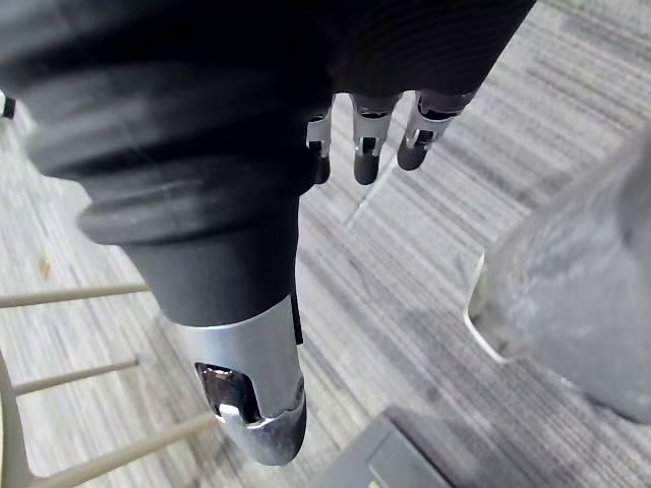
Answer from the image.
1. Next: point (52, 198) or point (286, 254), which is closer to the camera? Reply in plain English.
Depth-wise, of point (52, 198) and point (286, 254), the nearer is point (286, 254).
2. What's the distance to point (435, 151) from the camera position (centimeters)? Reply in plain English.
The z-distance from the camera to point (435, 151) is 45.5 cm.
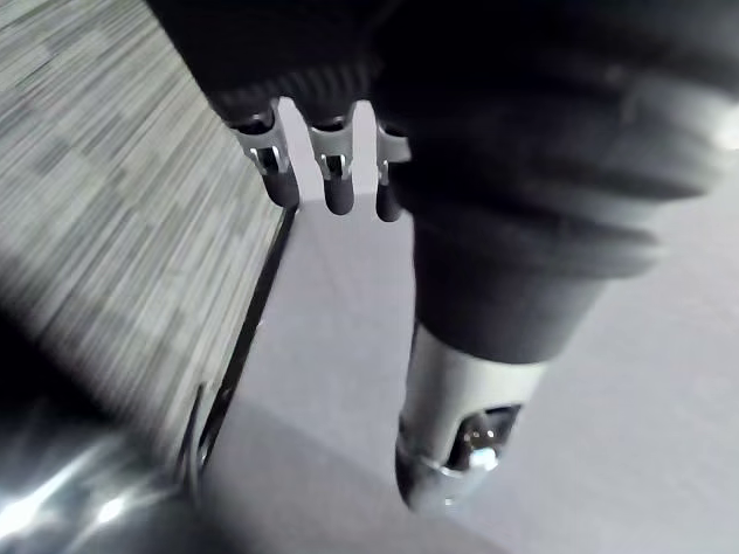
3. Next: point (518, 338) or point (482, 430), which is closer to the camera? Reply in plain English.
Depth-wise, of point (518, 338) and point (482, 430), the nearer is point (518, 338).
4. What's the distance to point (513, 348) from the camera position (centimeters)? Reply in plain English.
The z-distance from the camera to point (513, 348) is 8.0 cm.
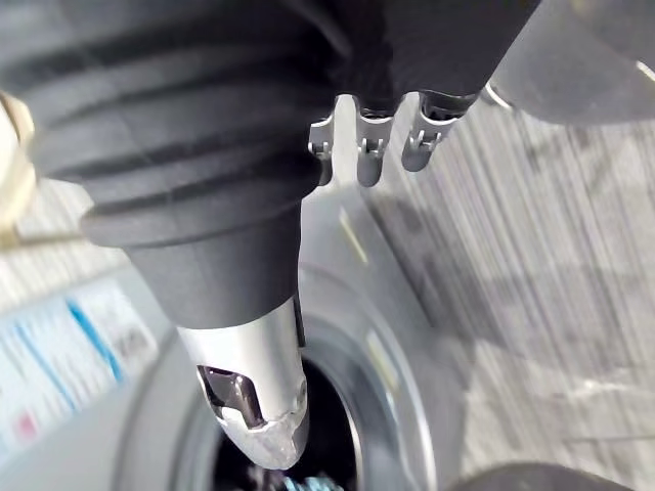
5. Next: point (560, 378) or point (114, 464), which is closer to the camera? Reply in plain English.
Depth-wise, of point (560, 378) and point (114, 464), the nearer is point (114, 464).
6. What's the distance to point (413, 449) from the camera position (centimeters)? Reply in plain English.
The z-distance from the camera to point (413, 449) is 45.2 cm.
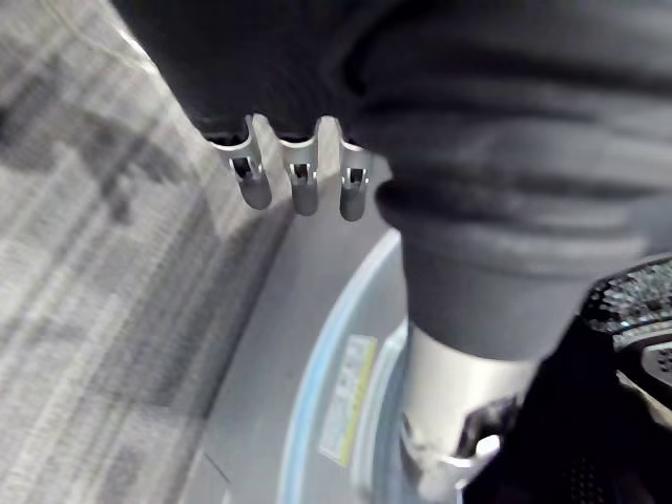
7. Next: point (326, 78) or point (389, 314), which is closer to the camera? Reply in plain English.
Depth-wise, of point (326, 78) and point (389, 314), the nearer is point (326, 78).
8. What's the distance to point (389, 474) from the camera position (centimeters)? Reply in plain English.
The z-distance from the camera to point (389, 474) is 17.4 cm.
